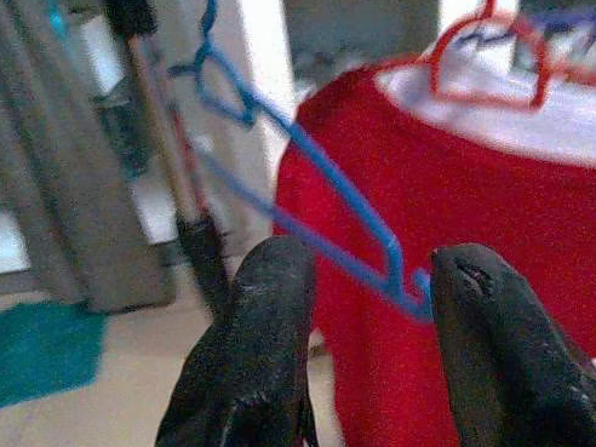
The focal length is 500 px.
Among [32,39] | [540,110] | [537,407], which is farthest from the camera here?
[32,39]

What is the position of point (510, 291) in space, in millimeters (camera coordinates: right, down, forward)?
(31, 10, 69)

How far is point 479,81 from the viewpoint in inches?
13.98

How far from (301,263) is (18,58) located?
1.07 meters

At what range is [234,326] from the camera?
6.8cm

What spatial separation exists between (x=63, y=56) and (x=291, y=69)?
504mm

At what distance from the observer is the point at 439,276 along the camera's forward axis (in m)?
0.08

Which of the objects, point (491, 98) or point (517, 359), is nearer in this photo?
point (517, 359)

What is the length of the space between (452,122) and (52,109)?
945 mm

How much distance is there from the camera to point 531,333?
0.205 feet

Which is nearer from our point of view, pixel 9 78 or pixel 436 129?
pixel 436 129

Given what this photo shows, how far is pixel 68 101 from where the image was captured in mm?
1043

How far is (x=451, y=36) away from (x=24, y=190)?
1042 mm

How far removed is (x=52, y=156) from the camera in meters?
1.11

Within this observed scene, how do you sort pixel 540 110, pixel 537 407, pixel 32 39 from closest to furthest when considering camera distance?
pixel 537 407 < pixel 540 110 < pixel 32 39

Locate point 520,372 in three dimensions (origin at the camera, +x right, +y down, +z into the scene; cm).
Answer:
(2.9, 1.9, 6.1)

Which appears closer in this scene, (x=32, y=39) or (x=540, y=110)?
(x=540, y=110)

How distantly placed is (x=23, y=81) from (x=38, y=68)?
3.8cm

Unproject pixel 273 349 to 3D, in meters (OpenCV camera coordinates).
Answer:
(-0.003, 0.017, 0.065)

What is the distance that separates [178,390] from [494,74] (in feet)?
1.17

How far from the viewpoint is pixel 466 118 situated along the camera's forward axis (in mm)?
340

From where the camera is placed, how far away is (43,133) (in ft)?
3.48

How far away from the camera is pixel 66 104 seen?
1043mm
